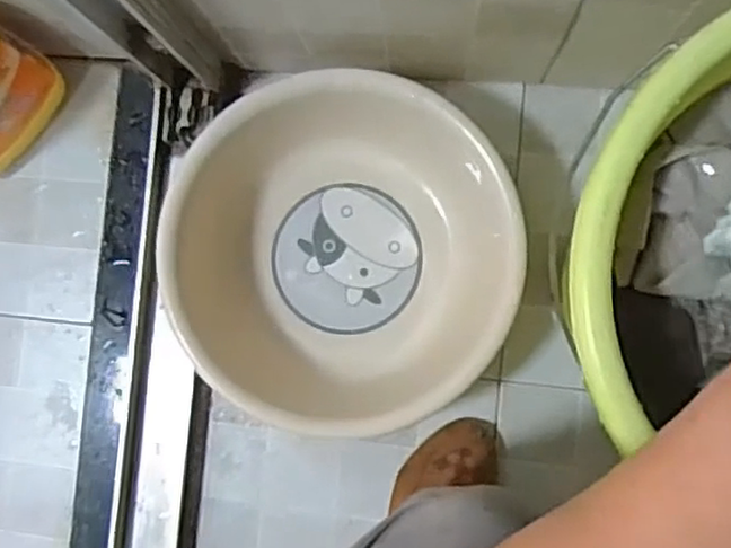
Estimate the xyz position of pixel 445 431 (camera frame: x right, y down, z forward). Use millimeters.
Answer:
(75, 151, 742)

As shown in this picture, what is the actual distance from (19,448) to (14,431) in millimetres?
19

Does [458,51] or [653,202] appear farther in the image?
[458,51]

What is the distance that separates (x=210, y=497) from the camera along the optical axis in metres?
0.780

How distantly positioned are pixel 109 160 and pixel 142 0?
9.98 inches

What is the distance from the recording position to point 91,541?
2.547ft

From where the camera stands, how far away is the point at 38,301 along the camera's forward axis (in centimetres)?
77.0

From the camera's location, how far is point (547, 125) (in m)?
0.758

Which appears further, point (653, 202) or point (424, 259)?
point (424, 259)

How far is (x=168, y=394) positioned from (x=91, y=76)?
0.351 metres

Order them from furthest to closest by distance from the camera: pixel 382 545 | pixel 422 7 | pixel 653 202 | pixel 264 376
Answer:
pixel 264 376, pixel 422 7, pixel 653 202, pixel 382 545

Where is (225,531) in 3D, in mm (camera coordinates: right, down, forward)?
(-146, 266, 777)

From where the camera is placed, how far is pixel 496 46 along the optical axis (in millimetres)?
664

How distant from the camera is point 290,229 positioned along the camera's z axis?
2.546 ft

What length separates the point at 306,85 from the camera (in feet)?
2.232

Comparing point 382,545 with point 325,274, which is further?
point 325,274

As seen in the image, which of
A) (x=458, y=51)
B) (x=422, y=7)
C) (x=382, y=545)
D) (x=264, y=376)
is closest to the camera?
(x=382, y=545)

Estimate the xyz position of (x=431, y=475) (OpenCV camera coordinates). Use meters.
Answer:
(0.062, 0.192, 0.738)

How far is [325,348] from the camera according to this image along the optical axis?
0.771 metres

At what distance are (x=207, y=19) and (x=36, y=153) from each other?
0.254 m

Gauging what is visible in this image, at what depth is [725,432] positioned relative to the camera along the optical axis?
25.5cm

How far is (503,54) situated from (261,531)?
0.523 metres

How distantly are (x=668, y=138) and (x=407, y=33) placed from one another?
0.244 metres
